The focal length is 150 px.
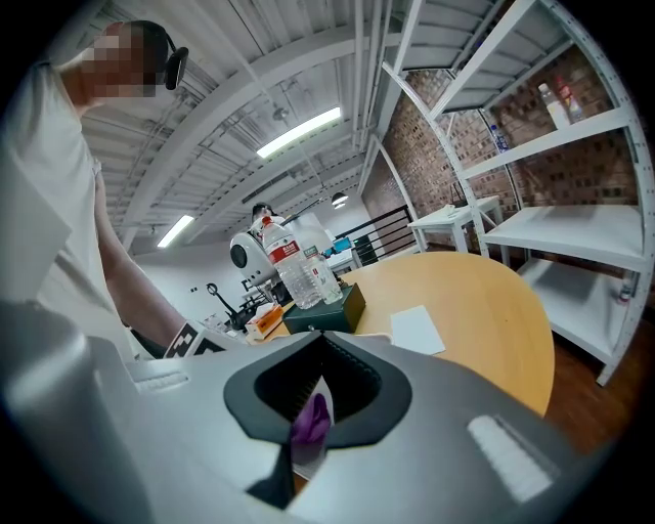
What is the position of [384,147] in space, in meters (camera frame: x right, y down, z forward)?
(1.182, -2.195, 2.637)

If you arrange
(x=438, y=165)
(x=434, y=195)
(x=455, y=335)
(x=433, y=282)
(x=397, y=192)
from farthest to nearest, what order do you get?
(x=397, y=192) > (x=434, y=195) > (x=438, y=165) > (x=433, y=282) > (x=455, y=335)

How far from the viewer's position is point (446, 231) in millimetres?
1066

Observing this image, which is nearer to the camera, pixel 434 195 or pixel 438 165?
pixel 438 165

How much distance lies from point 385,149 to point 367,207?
185.2 centimetres

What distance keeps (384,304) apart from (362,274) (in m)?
0.352

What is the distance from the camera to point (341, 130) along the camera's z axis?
2495mm

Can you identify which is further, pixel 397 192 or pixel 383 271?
pixel 397 192

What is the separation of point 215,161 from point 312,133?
1.764m

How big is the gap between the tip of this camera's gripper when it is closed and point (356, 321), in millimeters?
324

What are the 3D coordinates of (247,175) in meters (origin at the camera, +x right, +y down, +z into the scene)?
(-1.614, -1.665, 2.767)

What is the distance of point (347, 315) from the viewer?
36.9 cm

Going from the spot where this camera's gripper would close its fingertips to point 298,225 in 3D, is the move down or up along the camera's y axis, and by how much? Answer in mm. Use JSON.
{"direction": "up", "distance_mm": 176}

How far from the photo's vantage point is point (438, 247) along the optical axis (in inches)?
94.22

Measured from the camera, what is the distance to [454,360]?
0.168 metres

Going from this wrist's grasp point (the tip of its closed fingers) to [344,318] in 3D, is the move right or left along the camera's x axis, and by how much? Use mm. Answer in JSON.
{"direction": "right", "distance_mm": 53}

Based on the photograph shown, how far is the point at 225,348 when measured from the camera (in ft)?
0.437

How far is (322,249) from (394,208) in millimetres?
3536

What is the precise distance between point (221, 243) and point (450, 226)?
5232mm

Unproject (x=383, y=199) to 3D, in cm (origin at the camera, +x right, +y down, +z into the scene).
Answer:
(154.7, -154.7, 388.0)

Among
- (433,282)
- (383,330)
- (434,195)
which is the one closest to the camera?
(383,330)

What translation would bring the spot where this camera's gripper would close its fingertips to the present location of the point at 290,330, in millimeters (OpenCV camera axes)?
(-111, 190, 369)

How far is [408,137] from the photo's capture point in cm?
179.7

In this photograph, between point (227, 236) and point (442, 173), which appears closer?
point (442, 173)

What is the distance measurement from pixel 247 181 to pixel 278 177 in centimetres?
78.8

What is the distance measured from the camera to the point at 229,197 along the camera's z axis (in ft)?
9.519

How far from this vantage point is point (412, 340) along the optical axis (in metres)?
0.255
